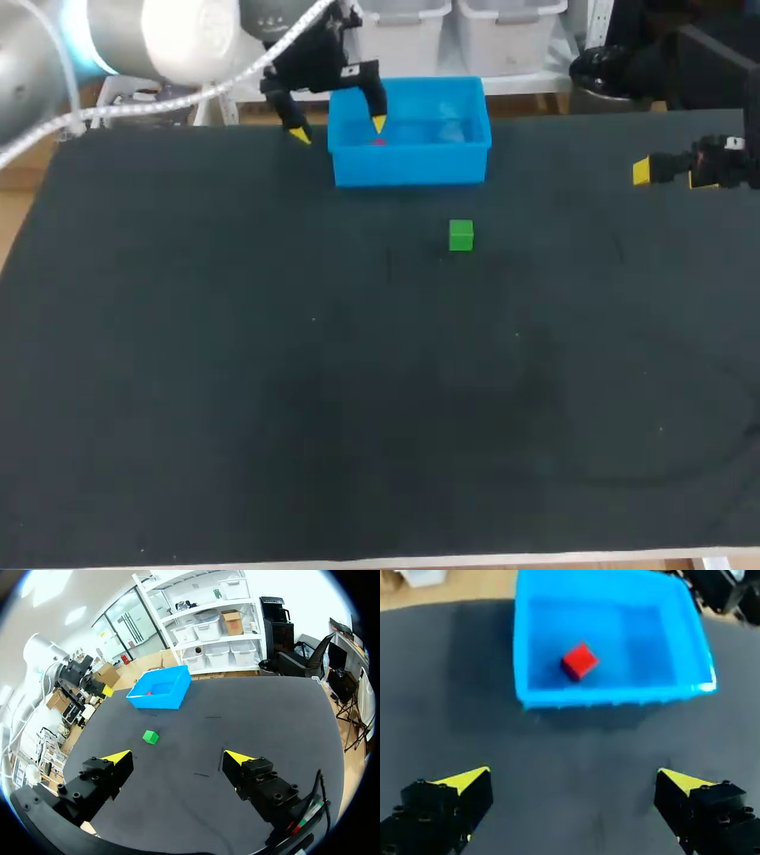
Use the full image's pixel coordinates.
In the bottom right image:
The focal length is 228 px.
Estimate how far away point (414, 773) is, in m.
0.20
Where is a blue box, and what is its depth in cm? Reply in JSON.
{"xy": [607, 695], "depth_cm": 20.2}
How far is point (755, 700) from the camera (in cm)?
34.5
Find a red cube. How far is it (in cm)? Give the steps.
Position in the image: (580, 660)
Endpoints: (569, 650), (588, 672)
Span in pixels = √((588 - 569)² + (672 - 650)²) = 29 px
Physical span ≈ 3.2 cm
Depth = focal length × physical span / span in pixels = 228 × 3.2 / 29 = 25.2 cm
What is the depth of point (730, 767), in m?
0.29
